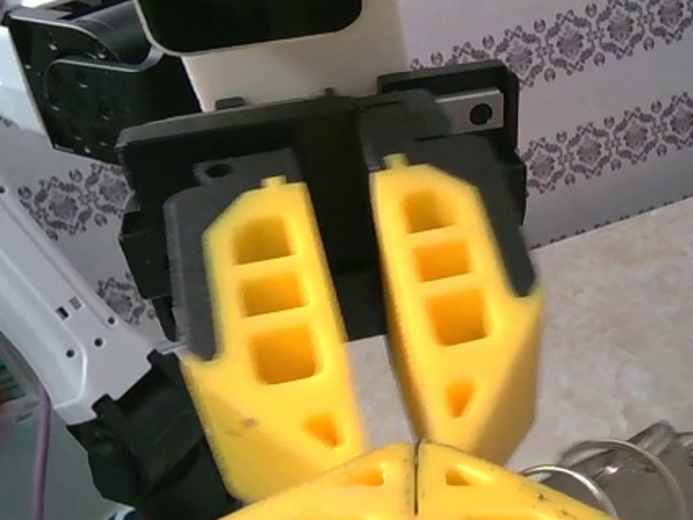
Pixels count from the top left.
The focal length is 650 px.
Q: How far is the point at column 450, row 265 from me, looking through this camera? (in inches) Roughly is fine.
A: 5 inches
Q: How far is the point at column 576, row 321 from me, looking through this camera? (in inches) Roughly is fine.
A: 23 inches
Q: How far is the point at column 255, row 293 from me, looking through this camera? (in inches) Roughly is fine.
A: 5 inches
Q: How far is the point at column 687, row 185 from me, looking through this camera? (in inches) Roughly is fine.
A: 30 inches
